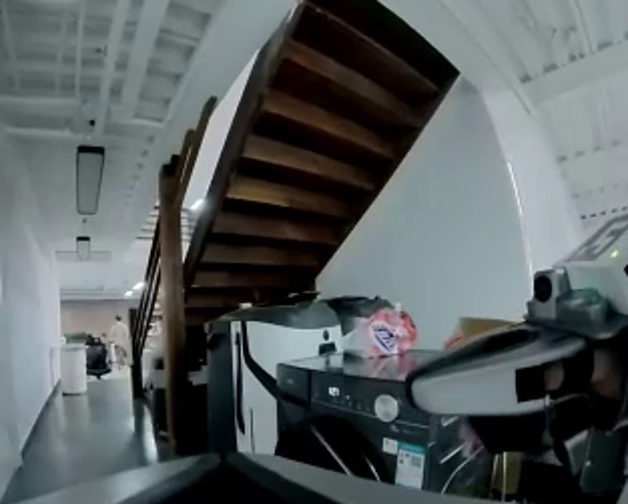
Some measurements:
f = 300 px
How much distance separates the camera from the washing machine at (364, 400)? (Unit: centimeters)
74.9

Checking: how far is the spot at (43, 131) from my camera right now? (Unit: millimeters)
1446

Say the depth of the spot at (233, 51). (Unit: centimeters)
147.1

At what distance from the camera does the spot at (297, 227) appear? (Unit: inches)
96.1

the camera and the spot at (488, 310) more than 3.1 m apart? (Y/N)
N

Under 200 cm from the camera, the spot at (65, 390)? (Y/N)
N

